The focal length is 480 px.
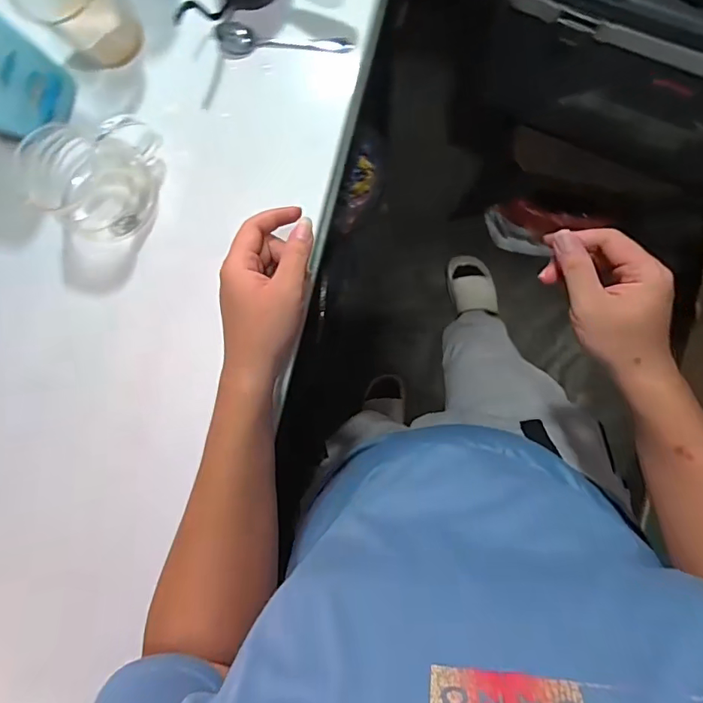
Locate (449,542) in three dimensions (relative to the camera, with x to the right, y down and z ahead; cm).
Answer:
(5.5, 10.6, 31.0)

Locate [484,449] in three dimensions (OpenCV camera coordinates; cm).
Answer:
(11.3, 7.8, 45.1)

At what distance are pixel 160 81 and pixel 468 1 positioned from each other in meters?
1.00

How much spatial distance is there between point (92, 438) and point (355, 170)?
816 millimetres

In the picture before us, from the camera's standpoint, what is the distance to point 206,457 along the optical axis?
36.3cm

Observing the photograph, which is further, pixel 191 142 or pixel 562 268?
pixel 191 142

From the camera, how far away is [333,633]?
0.24 metres

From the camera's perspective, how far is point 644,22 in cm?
54.2

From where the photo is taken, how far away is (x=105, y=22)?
0.40 meters

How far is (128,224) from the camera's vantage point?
44.5cm

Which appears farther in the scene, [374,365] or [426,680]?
[374,365]

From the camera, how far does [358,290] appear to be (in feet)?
4.91

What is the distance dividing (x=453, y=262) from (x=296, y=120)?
0.91 m

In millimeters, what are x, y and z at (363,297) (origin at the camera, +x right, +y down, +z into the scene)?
(28, -190, 1500)

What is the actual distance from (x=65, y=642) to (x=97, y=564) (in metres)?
0.13

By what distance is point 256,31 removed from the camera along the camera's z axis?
0.44 metres

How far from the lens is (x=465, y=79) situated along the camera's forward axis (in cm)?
120.8

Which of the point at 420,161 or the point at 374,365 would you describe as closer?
the point at 420,161

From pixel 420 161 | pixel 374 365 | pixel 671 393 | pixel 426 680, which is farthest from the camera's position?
pixel 374 365

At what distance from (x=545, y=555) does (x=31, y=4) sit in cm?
58.7

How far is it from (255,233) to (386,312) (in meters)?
1.17

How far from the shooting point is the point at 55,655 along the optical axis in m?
0.93

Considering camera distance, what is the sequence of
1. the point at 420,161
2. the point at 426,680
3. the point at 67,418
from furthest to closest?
the point at 420,161 → the point at 67,418 → the point at 426,680
